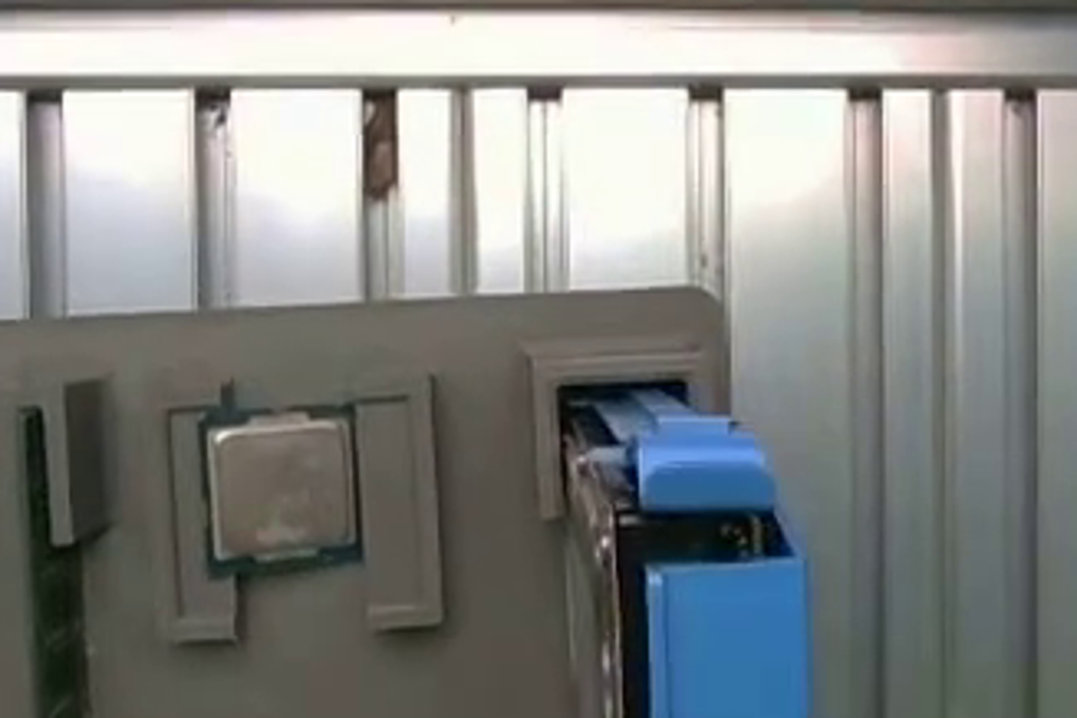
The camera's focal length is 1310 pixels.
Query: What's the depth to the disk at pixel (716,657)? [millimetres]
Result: 162
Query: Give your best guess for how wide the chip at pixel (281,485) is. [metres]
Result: 0.032
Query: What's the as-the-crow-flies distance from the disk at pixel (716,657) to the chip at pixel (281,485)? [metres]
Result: 0.162
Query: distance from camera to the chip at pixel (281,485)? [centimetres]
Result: 29.6
